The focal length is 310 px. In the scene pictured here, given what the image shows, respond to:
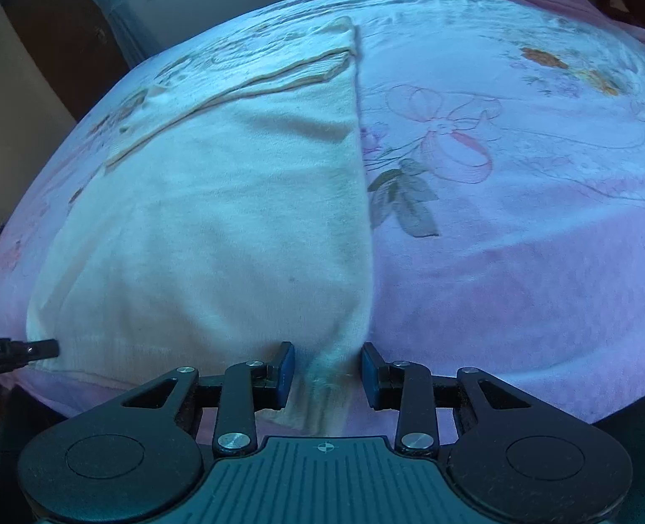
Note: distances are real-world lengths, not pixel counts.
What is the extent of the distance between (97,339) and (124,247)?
0.256ft

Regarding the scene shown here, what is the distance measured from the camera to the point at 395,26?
36.7 cm

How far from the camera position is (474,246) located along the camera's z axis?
145 millimetres

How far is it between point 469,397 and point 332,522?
1.99 inches

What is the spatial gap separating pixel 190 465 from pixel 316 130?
0.233 m

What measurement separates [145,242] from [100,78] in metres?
2.604

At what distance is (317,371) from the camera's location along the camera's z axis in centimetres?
14.0

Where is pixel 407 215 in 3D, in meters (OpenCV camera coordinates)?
(0.047, -0.026, 0.168)

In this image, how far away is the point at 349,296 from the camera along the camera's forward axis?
152 millimetres

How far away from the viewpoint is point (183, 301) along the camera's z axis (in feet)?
0.580

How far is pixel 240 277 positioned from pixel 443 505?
0.156 metres

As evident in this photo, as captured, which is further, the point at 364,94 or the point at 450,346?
the point at 364,94

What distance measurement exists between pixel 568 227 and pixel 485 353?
87mm

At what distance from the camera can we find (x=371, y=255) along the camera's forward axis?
6.32 inches

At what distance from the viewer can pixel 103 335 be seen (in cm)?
18.7

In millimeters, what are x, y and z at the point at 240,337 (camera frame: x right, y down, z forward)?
(-43, 39, 158)

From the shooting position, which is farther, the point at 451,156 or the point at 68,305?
the point at 68,305

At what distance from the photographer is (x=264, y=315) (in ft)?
0.524

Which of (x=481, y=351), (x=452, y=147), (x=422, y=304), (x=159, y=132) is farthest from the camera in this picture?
(x=159, y=132)

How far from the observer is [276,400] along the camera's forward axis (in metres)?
0.090

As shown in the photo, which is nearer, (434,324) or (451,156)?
(434,324)

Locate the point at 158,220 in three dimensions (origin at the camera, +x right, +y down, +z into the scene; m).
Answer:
(-0.131, -0.034, 0.224)

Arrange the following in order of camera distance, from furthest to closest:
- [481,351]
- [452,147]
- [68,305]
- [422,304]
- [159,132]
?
[159,132] → [68,305] → [452,147] → [422,304] → [481,351]
